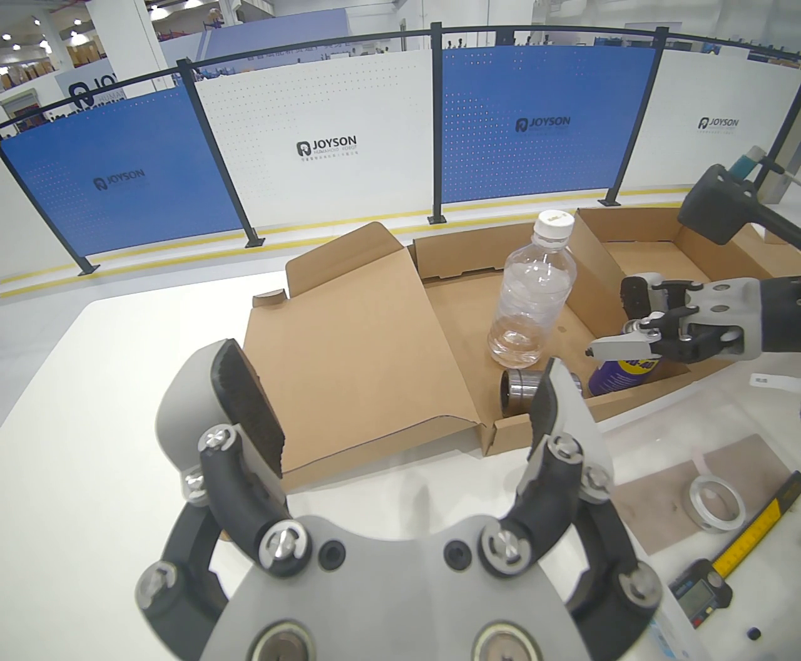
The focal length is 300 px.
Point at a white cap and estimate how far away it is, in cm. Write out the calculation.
Location: (554, 223)
Endpoints: (536, 220), (572, 229)
Span in pixels = sqrt((572 - 536)**2 + (229 - 220)**2) = 37 px
Physical span ~ 2.9 cm
Depth = focal length * physical span / span in pixels = 300 * 2.9 / 37 = 23.5 cm
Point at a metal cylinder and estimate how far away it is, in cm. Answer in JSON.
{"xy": [518, 384], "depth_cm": 29.7}
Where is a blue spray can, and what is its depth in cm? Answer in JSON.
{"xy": [616, 375], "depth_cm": 29.5}
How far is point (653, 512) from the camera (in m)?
0.251
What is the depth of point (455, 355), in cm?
39.1
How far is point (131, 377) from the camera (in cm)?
41.5
